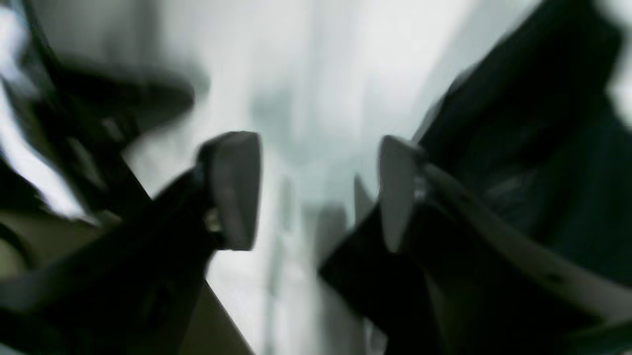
Tell me how far into the scene the spot at (439, 118) sits, measured from the camera. Answer in inches. Number only.
8.5
Tell me how far into the scene the spot at (540, 38) sits, measured from the camera. Answer in inches. Number only.
7.2
Tell me how far into the scene the T-shirt @ (568, 148) sits, measured from the camera. Answer in inches. Number only.
7.7
Tell me how far into the scene the spot at (456, 96) sits, measured from the camera. Answer in inches. Number only.
8.2
Tell me how far into the scene the spot at (479, 48) sits, measured from the camera. Answer in inches. Number only.
8.1
